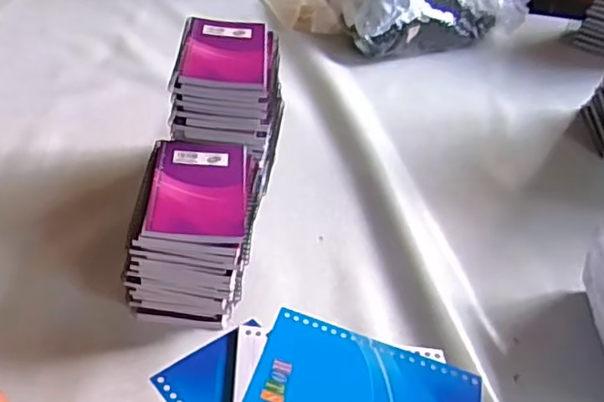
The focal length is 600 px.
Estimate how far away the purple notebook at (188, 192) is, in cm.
52.4
